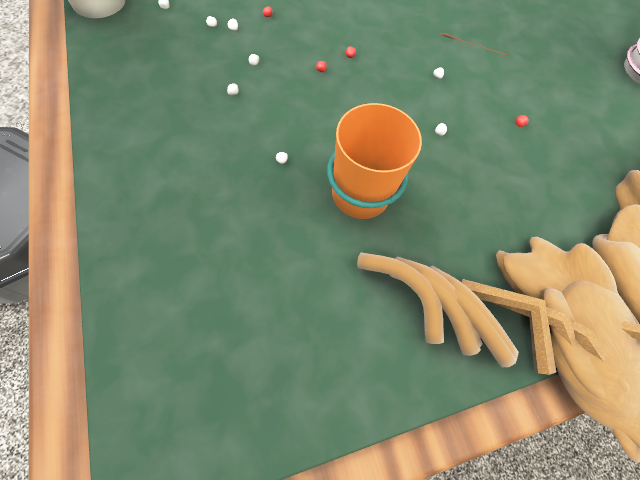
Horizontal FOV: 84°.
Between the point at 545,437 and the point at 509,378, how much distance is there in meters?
0.914

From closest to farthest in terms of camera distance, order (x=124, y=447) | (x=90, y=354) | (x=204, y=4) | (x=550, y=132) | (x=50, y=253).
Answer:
(x=124, y=447)
(x=90, y=354)
(x=50, y=253)
(x=550, y=132)
(x=204, y=4)

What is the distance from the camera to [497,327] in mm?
401

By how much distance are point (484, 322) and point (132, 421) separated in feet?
1.308

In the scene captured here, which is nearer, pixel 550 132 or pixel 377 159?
pixel 377 159

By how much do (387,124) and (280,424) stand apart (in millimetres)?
368

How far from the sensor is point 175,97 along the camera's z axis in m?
0.556

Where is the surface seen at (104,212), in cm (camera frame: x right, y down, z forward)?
(-28.7, -3.7, 47.0)

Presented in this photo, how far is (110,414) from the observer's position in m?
0.377

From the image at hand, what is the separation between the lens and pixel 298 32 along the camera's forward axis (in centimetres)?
63.2

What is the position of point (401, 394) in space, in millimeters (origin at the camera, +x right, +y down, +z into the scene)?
(93, 176, 402)

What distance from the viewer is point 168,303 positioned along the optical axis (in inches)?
16.83

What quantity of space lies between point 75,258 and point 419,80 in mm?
585

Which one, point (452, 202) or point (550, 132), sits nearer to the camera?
point (452, 202)

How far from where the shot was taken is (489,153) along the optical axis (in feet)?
1.798

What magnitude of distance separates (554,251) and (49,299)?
2.092ft

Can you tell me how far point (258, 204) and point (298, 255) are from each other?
9.4 cm

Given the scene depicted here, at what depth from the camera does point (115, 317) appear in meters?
0.417

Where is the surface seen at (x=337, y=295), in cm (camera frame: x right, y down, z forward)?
(2.2, 7.0, 44.4)

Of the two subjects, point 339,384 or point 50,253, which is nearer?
point 339,384

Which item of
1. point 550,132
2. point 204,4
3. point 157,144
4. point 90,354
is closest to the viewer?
point 90,354

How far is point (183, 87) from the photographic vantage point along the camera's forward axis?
1.853 feet

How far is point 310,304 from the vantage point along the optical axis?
43.7 centimetres
